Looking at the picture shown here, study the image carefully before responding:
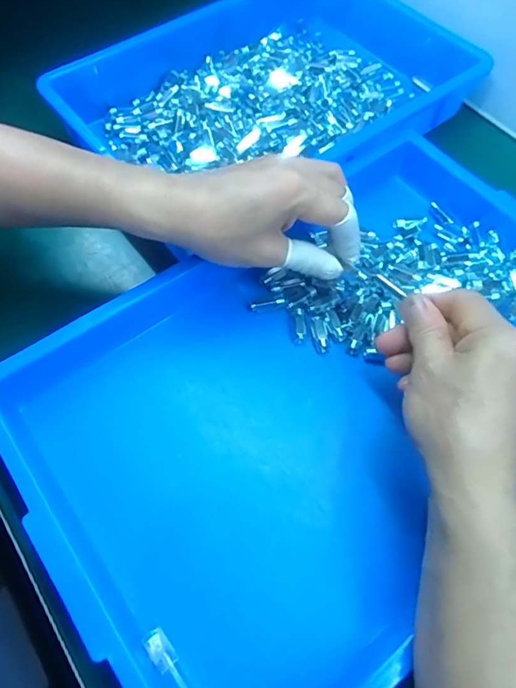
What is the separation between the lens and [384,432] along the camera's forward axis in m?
0.37

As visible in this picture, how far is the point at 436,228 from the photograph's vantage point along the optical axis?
0.45 metres

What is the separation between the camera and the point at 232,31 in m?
0.52

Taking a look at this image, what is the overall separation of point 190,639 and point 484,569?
170 mm

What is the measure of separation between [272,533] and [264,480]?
0.03 meters

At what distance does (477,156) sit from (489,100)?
0.179 ft

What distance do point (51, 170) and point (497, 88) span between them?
0.45m

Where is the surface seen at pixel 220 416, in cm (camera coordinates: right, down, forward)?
(-2.8, 5.2, 37.0)

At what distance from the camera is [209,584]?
31.7 centimetres

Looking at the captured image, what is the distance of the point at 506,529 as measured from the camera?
25.0 cm

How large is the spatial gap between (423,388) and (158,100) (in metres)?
0.39

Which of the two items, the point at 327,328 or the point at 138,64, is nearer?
the point at 327,328

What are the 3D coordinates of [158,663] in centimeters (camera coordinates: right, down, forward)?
(-5.6, 17.9, 29.0)

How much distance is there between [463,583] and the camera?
247 millimetres

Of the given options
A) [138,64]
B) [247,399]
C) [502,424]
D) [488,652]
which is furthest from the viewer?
[138,64]

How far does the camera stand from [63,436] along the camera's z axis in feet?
1.14

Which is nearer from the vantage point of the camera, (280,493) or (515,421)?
(515,421)

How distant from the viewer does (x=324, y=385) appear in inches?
15.13

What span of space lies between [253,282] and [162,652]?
0.862 ft

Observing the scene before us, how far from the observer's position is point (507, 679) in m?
0.23

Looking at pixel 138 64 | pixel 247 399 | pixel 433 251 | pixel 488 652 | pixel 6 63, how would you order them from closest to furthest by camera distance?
1. pixel 488 652
2. pixel 247 399
3. pixel 433 251
4. pixel 138 64
5. pixel 6 63

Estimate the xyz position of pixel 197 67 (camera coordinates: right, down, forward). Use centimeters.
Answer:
(-6.5, -29.4, 52.6)

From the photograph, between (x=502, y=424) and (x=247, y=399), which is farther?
(x=247, y=399)
